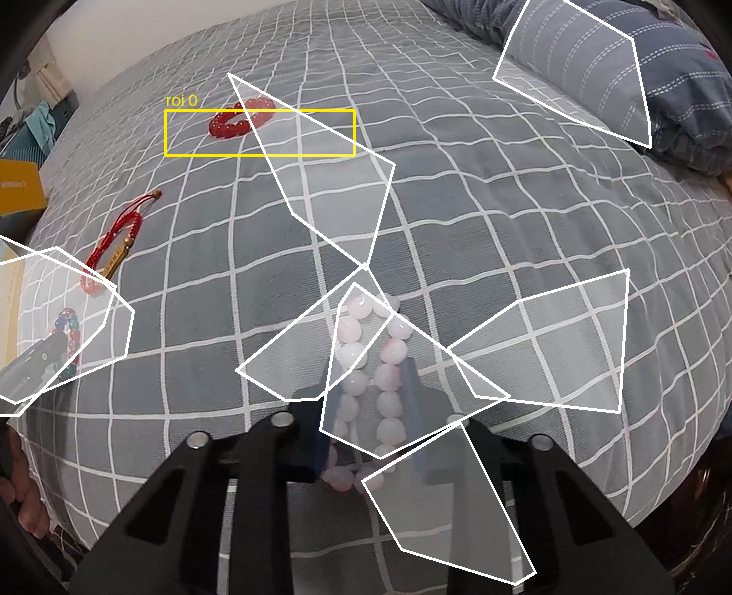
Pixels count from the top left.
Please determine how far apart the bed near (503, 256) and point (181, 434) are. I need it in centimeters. 19 centimetres.
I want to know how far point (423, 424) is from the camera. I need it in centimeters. 8 centimetres.
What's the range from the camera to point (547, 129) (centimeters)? 18 centimetres.
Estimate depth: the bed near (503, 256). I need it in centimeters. 14 centimetres.
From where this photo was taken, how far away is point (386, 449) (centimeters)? 10 centimetres.
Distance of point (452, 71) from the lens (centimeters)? 27 centimetres.
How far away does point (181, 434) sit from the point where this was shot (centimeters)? 10 centimetres.
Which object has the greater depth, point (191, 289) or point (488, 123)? Point (488, 123).
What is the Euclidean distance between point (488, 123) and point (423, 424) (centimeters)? 23 centimetres.
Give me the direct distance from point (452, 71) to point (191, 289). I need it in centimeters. 38 centimetres.
